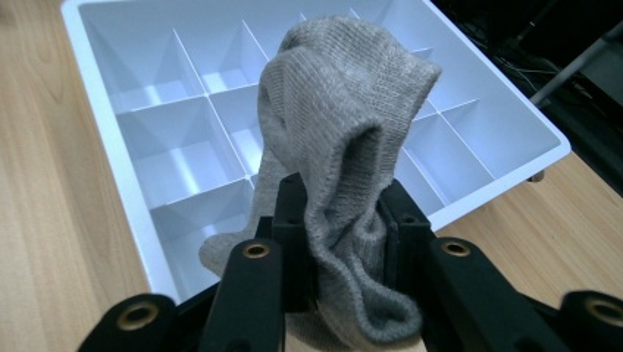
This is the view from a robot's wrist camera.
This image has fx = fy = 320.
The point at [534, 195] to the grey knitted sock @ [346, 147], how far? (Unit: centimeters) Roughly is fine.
34 cm.

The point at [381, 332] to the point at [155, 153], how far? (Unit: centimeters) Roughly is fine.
23 cm.

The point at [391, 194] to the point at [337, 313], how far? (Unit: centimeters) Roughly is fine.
3 cm.

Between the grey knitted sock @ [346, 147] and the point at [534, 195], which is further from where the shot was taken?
The point at [534, 195].

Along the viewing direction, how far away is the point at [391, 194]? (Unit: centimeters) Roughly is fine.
9 cm.

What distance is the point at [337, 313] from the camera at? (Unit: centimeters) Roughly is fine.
8 cm.

